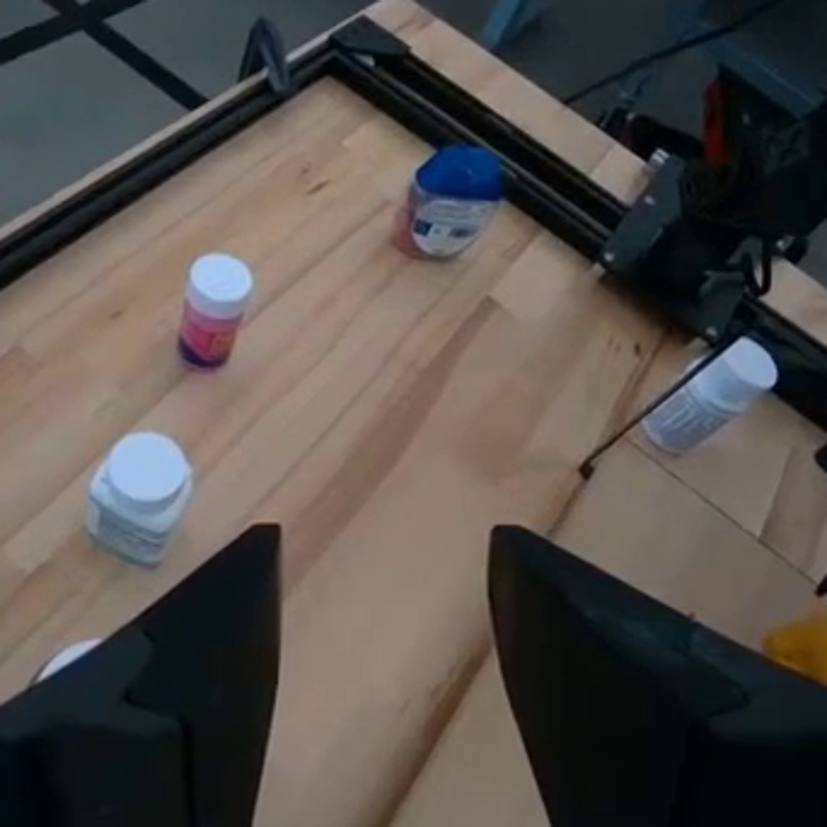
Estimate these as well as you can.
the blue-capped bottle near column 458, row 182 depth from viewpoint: 58 centimetres
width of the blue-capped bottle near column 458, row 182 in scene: 7 centimetres
